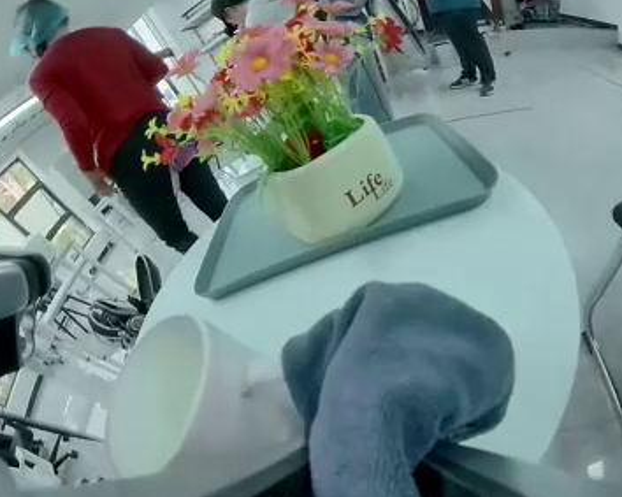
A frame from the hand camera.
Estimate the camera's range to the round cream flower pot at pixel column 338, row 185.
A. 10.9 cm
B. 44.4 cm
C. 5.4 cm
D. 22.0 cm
D
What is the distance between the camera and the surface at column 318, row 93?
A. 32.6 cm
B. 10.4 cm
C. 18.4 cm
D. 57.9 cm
C
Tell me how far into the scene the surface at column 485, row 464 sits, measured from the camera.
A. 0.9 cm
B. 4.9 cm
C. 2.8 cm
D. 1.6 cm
B
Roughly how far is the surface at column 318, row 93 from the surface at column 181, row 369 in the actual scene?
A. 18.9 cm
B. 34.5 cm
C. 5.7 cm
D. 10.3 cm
A
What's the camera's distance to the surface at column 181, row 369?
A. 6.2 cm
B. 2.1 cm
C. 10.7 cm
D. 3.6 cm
C
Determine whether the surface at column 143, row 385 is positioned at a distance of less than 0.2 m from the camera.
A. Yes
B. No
A
